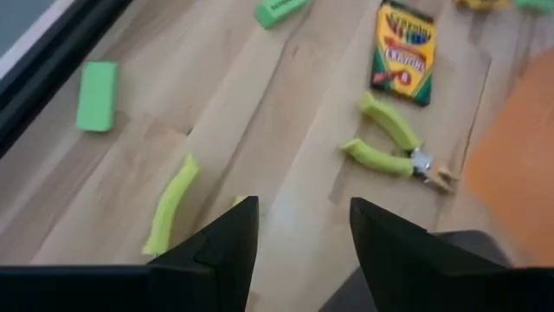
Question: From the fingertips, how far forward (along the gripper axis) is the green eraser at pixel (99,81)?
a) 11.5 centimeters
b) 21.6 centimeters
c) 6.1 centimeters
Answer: a) 11.5 centimeters

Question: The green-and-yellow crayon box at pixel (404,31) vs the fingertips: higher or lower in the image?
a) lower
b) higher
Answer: b) higher

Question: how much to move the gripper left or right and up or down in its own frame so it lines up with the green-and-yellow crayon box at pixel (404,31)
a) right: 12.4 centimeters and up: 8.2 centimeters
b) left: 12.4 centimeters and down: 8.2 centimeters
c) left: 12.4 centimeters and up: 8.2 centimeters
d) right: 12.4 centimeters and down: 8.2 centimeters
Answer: a) right: 12.4 centimeters and up: 8.2 centimeters

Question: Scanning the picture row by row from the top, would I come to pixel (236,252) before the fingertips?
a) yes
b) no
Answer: b) no

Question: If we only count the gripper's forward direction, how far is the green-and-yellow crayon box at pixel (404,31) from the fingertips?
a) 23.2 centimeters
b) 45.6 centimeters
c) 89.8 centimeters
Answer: a) 23.2 centimeters

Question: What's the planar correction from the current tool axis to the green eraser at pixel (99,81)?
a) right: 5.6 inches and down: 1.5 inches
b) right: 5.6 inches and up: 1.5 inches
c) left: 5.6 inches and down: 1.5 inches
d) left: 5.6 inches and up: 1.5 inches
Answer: d) left: 5.6 inches and up: 1.5 inches

